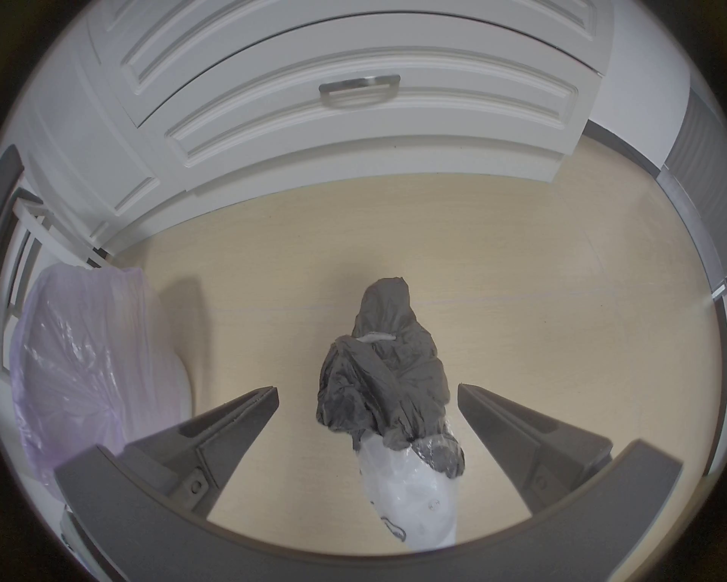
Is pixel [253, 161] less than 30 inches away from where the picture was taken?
Yes.
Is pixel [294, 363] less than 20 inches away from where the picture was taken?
Yes.
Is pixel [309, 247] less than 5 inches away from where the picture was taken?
No.
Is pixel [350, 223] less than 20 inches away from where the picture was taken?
Yes.
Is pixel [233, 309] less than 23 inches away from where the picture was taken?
Yes.
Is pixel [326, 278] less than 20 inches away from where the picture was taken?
Yes.
